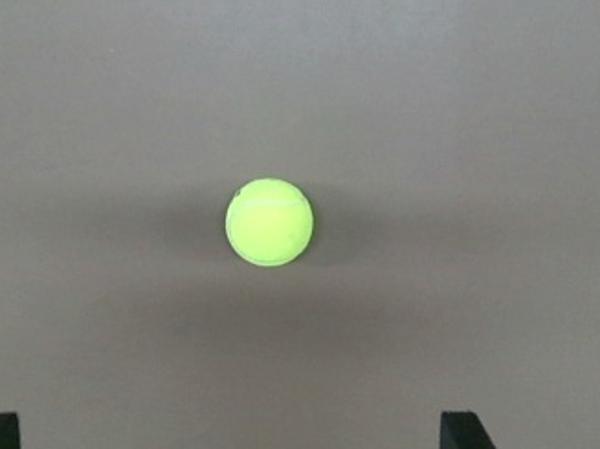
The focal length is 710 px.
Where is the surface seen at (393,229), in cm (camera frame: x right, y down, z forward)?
(7.4, 0.3, 57.0)

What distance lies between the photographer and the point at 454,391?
1.973ft

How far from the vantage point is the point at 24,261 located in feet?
1.90

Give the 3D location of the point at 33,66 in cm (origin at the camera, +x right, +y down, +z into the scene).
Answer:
(-20.8, -12.3, 54.0)

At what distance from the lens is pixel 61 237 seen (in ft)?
1.89

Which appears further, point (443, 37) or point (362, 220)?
point (362, 220)

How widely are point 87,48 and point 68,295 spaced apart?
0.20 meters

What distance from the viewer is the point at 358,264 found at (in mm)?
577

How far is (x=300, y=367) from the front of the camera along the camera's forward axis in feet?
1.97

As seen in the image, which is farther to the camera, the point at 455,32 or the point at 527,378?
the point at 527,378

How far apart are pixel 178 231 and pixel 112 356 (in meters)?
0.12

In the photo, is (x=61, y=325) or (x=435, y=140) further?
(x=61, y=325)

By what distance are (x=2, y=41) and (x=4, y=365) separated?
0.886 feet

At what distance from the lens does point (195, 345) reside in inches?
23.45

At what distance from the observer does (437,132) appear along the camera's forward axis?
0.55 meters

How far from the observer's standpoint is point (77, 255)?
22.76 inches

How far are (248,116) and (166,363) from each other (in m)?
0.22

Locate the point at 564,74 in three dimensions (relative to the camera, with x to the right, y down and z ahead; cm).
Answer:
(20.1, -11.5, 53.7)

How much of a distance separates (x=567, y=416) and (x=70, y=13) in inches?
20.29

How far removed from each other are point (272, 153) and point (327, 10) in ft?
0.39

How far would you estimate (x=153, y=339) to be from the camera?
0.59 metres
